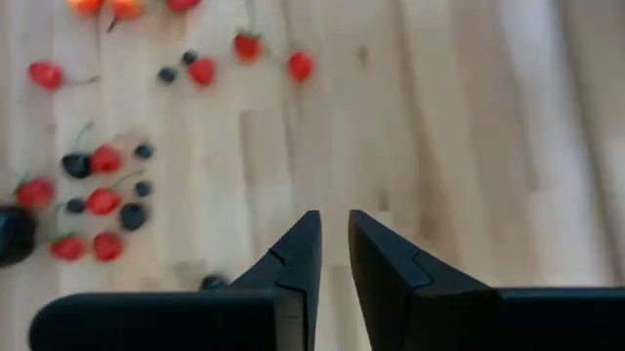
From the lens, the point at <214, 190> is about 0.299 meters away.
From the lens, the point at <22, 300> is about 0.287 meters away.
From the lens, the point at <154, 26> is about 0.314 meters away.
From the lens, the point at <130, 207> is about 0.281 meters away.
From the lens, the point at <25, 186> is about 0.283 meters away.
From the lens, the point at <201, 84> is about 0.301 meters away.
The distance from the point at <201, 84> to the point at <214, 190> is 0.101 meters.
The point at <26, 151> and the point at <130, 207> are 0.123 meters apart.
